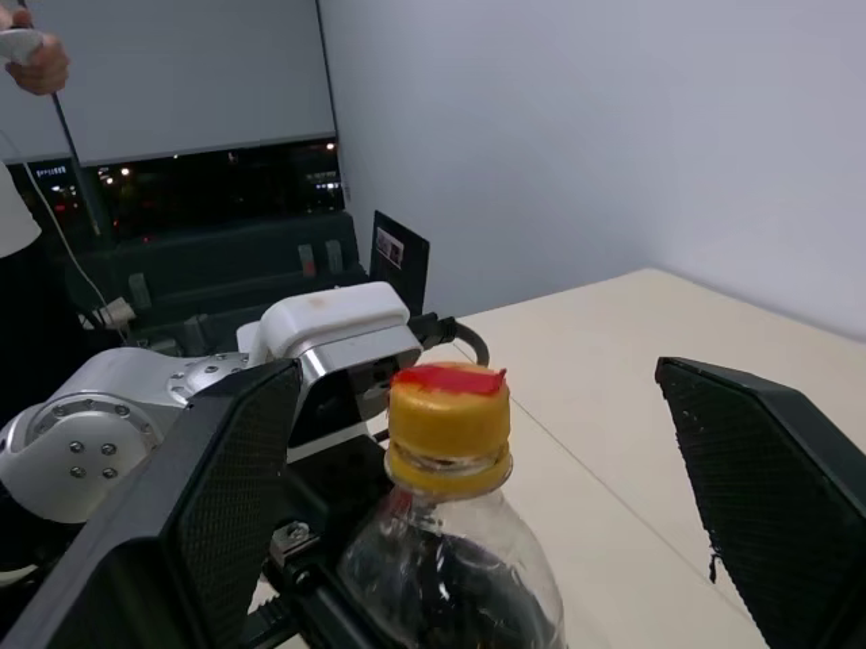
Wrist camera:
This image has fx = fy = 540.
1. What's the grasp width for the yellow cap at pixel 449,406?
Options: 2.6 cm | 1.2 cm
2.6 cm
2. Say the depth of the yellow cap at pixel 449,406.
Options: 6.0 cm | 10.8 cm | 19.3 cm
10.8 cm
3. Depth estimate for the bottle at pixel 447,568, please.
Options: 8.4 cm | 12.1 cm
12.1 cm
